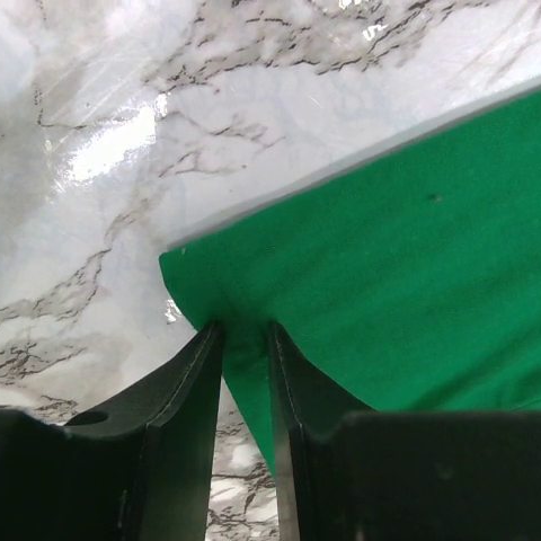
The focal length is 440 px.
Operator: Give the horizontal offset in the image from the fingertips to the green cloth located at (443, 276). Tell me briefly.
Robot: Something like 6.6 cm right.
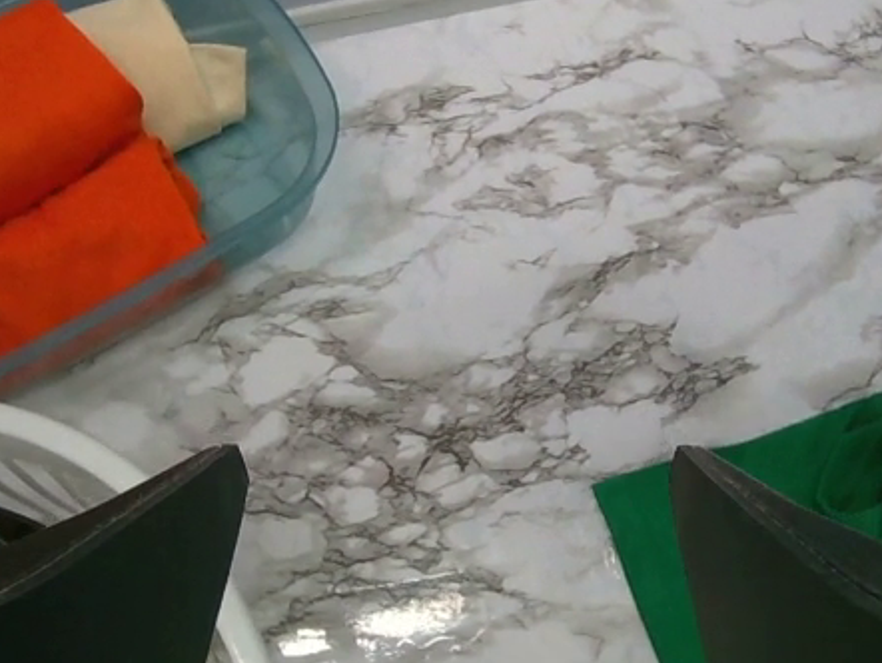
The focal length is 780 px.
Operator: Give the horizontal offset in the image from the fingertips to the green cloth located at (869, 464). Tell me briefly.
Robot: Something like 22.6 cm right.
